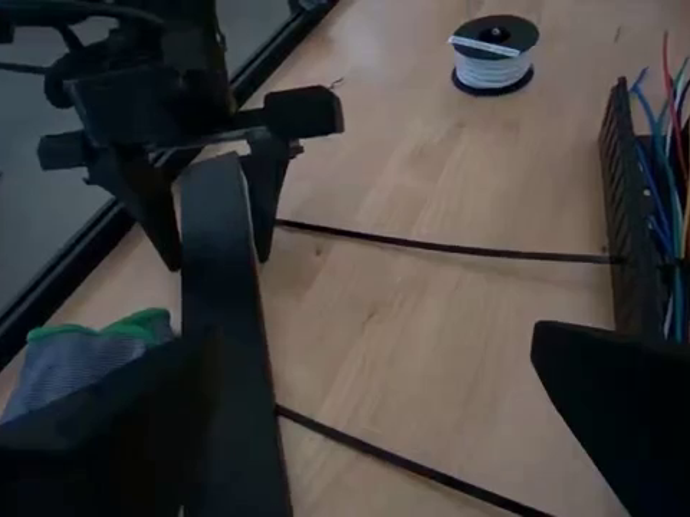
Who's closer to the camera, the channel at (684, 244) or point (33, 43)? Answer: Depth-wise, of the channel at (684, 244) and point (33, 43), the nearer is the channel at (684, 244).
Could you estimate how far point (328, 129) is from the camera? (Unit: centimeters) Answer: The range from the camera to point (328, 129) is 26 centimeters.
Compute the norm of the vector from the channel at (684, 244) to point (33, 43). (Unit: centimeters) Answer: The distance separating the channel at (684, 244) and point (33, 43) is roughly 372 centimeters.
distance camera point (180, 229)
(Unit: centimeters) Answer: The depth of point (180, 229) is 34 centimeters.
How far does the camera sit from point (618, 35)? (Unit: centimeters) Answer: The camera is separated from point (618, 35) by 40 centimeters.
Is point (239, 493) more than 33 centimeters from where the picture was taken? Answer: no
